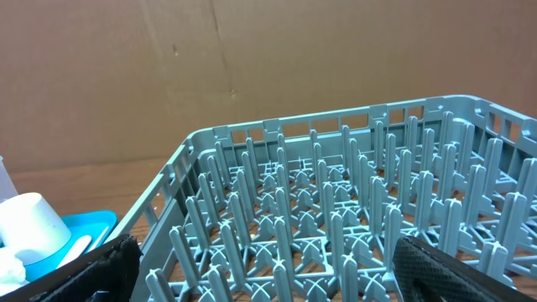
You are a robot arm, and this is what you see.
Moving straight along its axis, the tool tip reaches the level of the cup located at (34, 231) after 22.7 centimetres.
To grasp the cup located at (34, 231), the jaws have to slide left.
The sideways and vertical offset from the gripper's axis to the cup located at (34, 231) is 33.1 centimetres left and 19.4 centimetres down.
